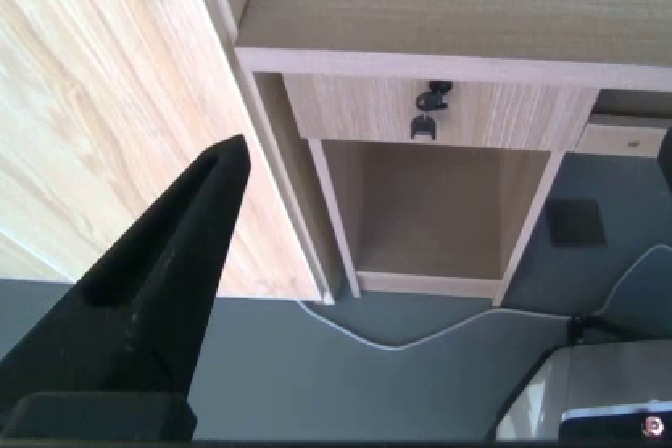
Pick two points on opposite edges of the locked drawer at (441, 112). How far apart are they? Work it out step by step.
Actual size ≈ 28.4 cm
Edges: (292, 104), (585, 120)
Size in pixels = √((585 - 292)² + (120 - 104)²) = 293 px
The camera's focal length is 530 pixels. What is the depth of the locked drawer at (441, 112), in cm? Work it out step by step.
Depth = focal length · actual size / size in pixels = 530 · 28.4 / 293 = 51.4 cm
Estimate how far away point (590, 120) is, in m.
0.52
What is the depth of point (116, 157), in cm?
59.4
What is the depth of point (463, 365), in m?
0.99
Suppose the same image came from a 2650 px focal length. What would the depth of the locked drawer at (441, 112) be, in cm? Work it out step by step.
Depth = focal length · actual size / size in pixels = 2650 · 28.4 / 293 = 256.9 cm
